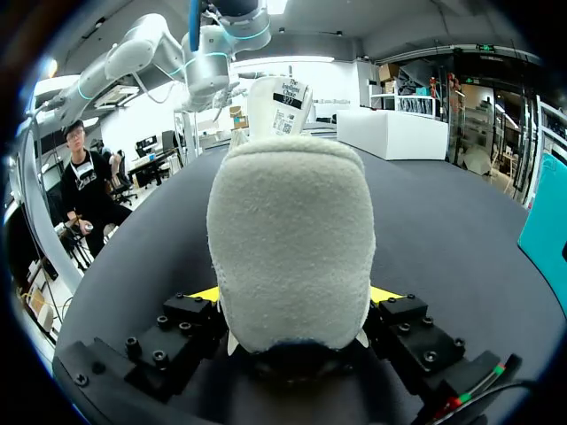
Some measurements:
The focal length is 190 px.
**Question:** Depth reading at the surface at (353, 77)?
A) 7204 millimeters
B) 13808 millimeters
C) 26468 millimeters
D) 3758 millimeters
**Answer:** D) 3758 millimeters

**Question:** Depth reading at the surface at (150, 264)?
A) 178 millimeters
B) 375 millimeters
**Answer:** A) 178 millimeters

**Question:** Depth reading at the surface at (148, 141)?
A) 3585 millimeters
B) 7352 millimeters
C) 1748 millimeters
**Answer:** A) 3585 millimeters

**Question:** Depth reading at the surface at (409, 305)?
A) 34 millimeters
B) 145 millimeters
C) 70 millimeters
D) 16 millimeters
**Answer:** C) 70 millimeters

